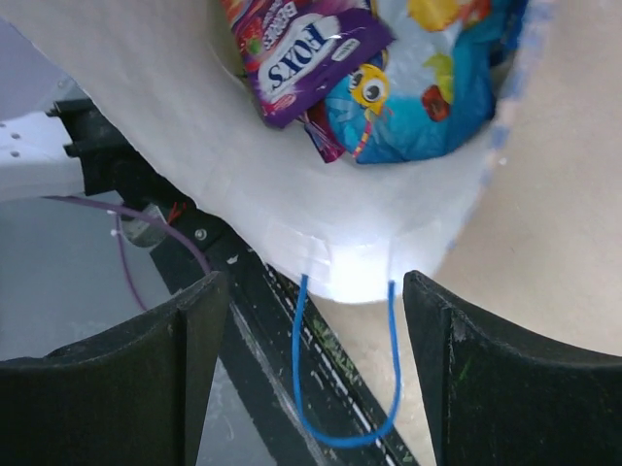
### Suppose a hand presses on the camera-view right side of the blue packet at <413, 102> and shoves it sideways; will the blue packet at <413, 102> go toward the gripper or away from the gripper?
toward the gripper

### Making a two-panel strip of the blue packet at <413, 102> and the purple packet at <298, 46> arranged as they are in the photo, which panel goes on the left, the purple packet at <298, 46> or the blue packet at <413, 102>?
the purple packet

